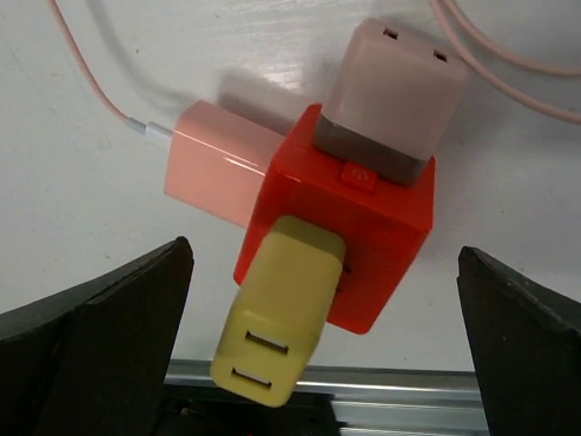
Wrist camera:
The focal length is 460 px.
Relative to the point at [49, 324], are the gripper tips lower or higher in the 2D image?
higher
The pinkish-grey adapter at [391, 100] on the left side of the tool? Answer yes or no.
no
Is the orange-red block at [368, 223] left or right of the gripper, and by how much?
1.4 cm to the right
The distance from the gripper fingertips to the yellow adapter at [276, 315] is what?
approx. 3.2 cm
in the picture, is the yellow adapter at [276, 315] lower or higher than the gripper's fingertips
lower
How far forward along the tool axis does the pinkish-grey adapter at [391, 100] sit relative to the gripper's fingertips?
approx. 3.9 cm
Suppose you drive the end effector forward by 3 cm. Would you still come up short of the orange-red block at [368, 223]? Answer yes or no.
no
